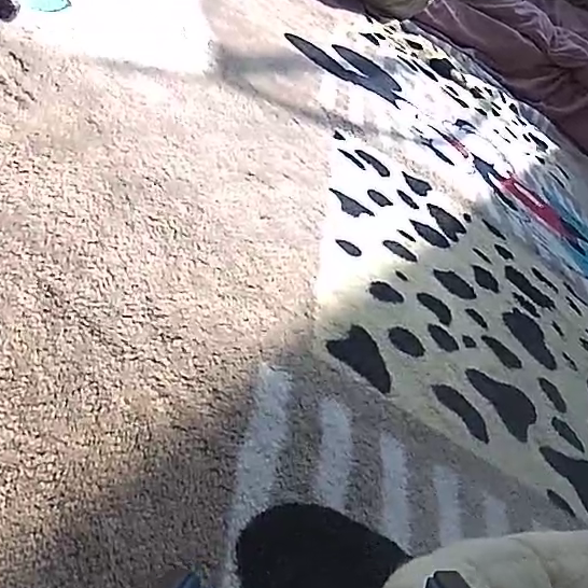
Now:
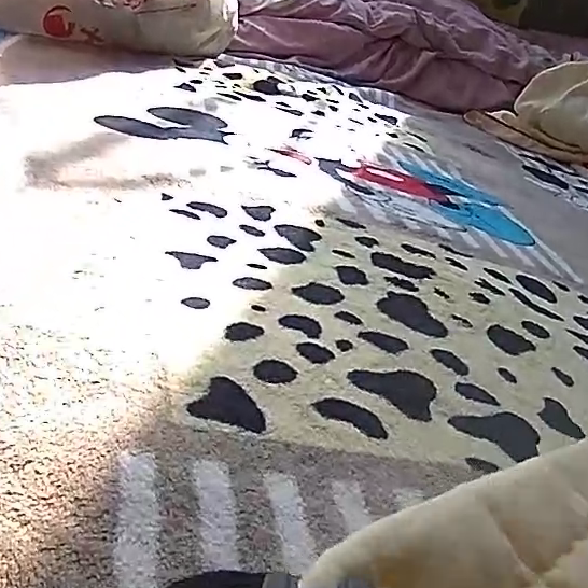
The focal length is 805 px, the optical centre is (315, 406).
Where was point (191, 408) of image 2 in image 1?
[329, 345]
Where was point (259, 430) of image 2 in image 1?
[383, 390]
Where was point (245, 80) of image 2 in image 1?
[422, 52]
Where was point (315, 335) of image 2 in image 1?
[445, 321]
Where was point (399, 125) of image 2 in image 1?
[547, 152]
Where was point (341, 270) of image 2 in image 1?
[478, 270]
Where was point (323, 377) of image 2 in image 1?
[446, 364]
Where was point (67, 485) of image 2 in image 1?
[209, 373]
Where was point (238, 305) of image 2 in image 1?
[384, 265]
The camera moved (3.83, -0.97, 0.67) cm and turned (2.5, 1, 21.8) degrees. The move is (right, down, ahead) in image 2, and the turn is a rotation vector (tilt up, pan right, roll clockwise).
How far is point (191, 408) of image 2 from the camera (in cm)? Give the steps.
Same point in image 1: (329, 345)
Lens distortion: small
Without the rotation = (329, 345) rotated by (-2.5, -1, -21.8) degrees = (298, 381)
Parallax in x = 298 - 191 = 107 px
Pixels from centre = 298 - 315 = -17 px
Depth = (focal length · move right - pixels from centre · move ahead) / parallax = (805 · 3.83 - (-17) · 0.67) / 107 = (3083.15 - (-11.39)) / 107 = 3094.54 / 107 = 28.9 cm
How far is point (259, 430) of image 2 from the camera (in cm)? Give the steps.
Same point in image 1: (383, 390)
Lens distortion: small
Without the rotation = (383, 390) rotated by (-2.5, -1, -21.8) degrees = (365, 403)
Parallax in x = 365 - 259 = 106 px
Pixels from centre = 365 - 315 = 50 px
Depth = (focal length · move right - pixels from centre · move ahead) / parallax = (805 · 3.83 - 50 · 0.67) / 106 = (3083.15 - 33.5) / 106 = 3049.65 / 106 = 28.8 cm
